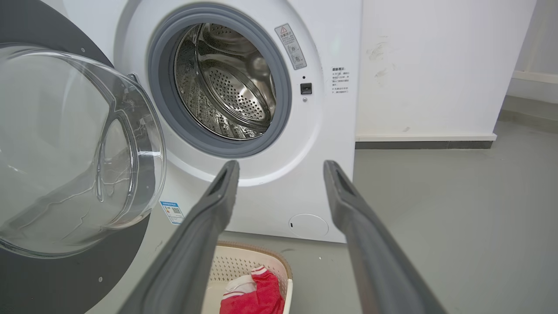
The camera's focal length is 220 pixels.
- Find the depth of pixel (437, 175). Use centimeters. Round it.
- 85 cm
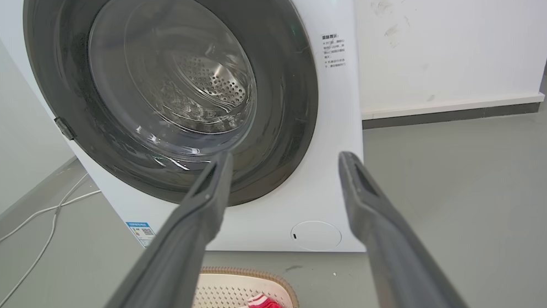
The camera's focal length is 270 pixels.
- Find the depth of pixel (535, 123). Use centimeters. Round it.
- 88 cm
